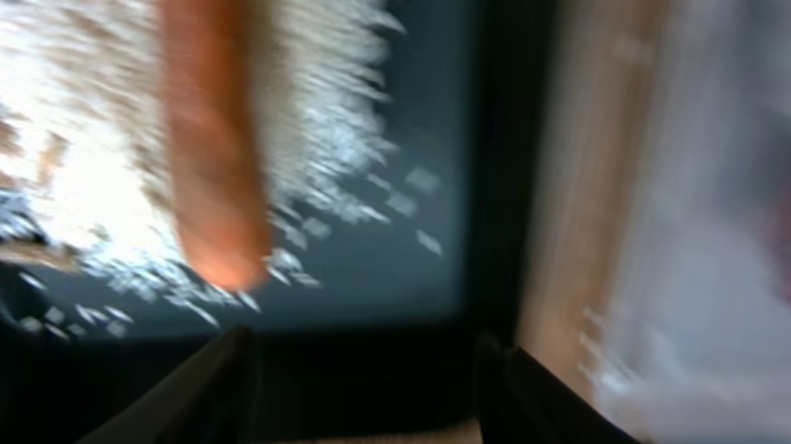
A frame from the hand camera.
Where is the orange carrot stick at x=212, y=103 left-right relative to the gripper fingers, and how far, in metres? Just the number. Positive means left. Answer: 0.036
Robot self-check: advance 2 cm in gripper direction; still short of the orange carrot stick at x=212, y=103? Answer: yes
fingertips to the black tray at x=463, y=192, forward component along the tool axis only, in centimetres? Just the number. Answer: 6.6
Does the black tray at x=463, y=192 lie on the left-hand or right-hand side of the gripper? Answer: right
